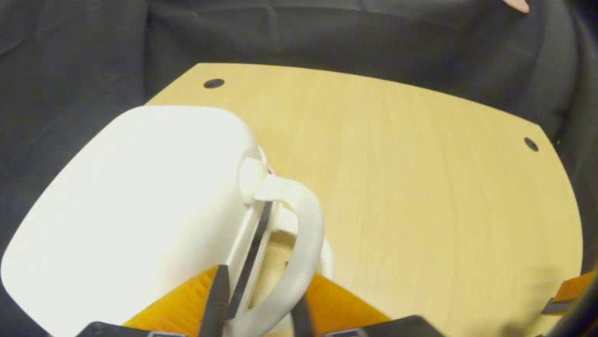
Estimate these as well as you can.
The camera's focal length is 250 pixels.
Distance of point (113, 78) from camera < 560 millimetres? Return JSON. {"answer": false}
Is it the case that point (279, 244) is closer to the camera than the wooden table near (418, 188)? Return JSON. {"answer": true}
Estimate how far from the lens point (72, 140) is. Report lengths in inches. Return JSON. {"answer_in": 28.6}
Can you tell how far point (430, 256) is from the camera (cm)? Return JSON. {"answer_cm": 35.0}
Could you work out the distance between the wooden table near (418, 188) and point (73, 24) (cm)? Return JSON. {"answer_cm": 130.7}
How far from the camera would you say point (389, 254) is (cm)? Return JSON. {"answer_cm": 35.6}
